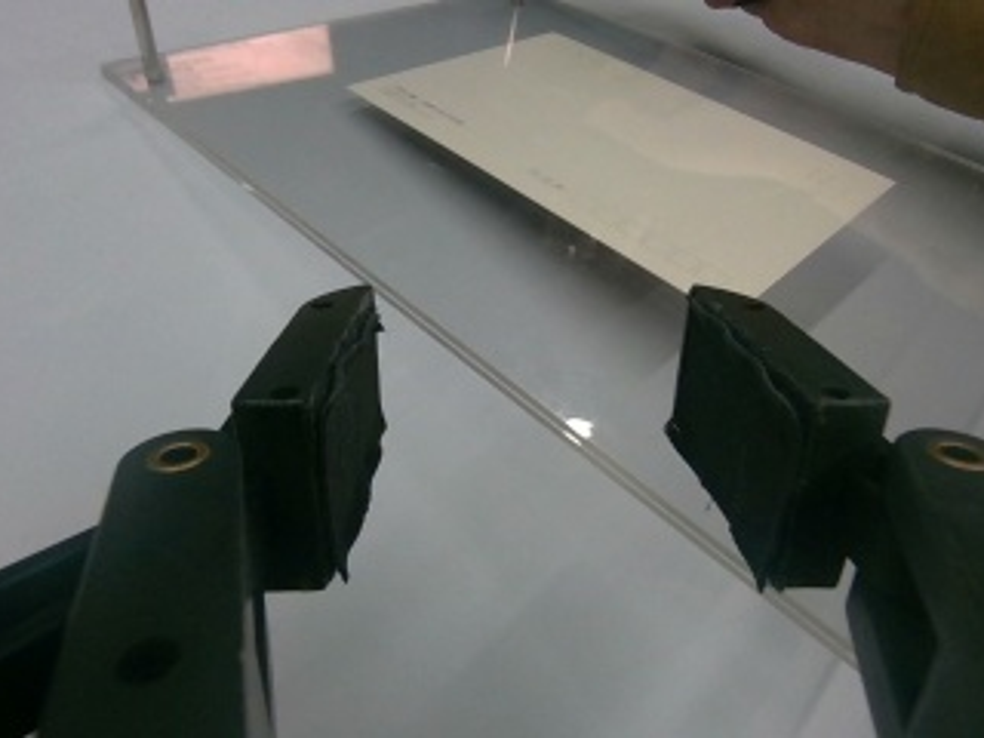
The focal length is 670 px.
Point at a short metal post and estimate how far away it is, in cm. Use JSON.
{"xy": [152, 63], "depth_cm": 26.6}
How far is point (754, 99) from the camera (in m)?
0.363
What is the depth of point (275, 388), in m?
0.079
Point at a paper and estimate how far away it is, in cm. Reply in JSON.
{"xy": [687, 182], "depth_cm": 28.7}
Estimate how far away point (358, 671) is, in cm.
13.6
